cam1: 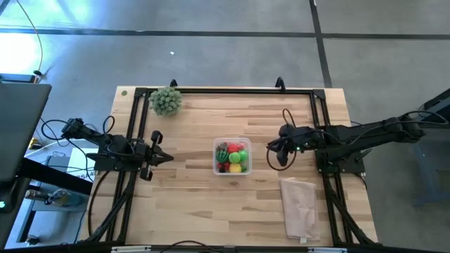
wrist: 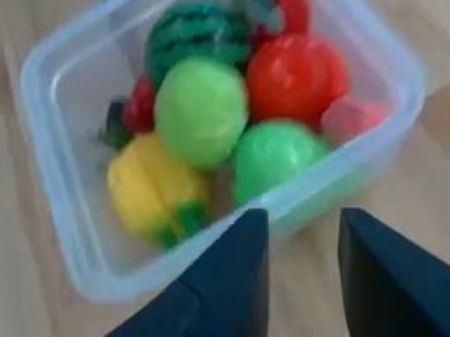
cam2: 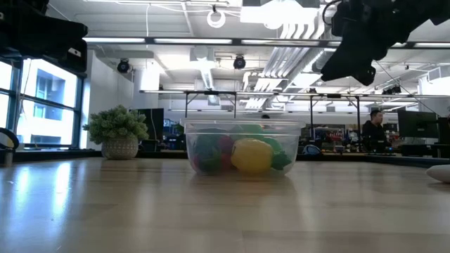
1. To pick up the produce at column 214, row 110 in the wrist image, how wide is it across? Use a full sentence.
The span of the produce at column 214, row 110 in the wrist image from edge to edge is 1.8 in.
